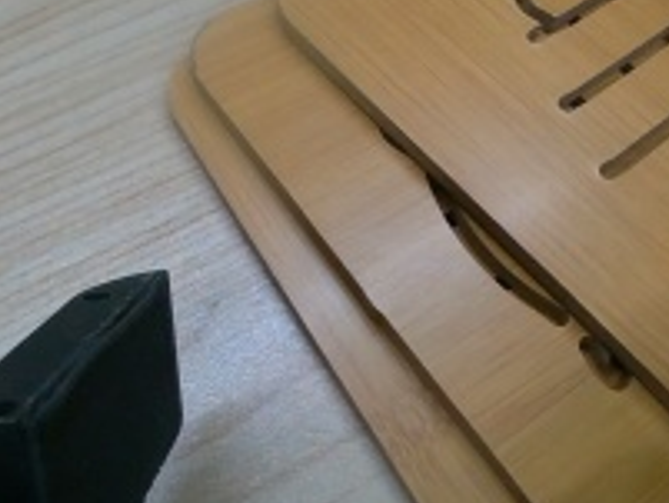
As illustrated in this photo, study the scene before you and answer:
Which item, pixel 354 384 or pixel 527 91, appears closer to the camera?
pixel 354 384

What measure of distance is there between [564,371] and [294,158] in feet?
0.19

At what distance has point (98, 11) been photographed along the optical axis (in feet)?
0.51

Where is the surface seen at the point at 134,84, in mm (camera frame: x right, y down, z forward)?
(-39, -32, 145)

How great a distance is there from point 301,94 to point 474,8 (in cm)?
4.2

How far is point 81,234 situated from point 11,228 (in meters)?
0.01

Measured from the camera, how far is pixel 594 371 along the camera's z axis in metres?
0.11

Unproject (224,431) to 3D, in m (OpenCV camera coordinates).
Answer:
(-0.017, 0.028, 0.112)

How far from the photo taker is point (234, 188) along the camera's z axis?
130mm

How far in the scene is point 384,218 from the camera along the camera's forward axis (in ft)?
0.41

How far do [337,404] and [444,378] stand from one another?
18mm

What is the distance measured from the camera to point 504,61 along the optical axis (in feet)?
0.46

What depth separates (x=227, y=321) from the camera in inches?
4.77

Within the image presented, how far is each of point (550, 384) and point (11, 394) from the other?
77 millimetres

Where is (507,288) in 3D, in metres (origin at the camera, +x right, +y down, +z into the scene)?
(0.030, 0.006, 0.122)

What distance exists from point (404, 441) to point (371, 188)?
44mm

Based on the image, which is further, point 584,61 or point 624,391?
point 584,61

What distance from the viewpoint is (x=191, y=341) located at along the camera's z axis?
119 millimetres

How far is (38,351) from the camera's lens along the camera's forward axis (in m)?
0.07

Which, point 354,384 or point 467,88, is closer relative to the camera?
point 354,384

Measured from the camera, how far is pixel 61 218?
130 millimetres
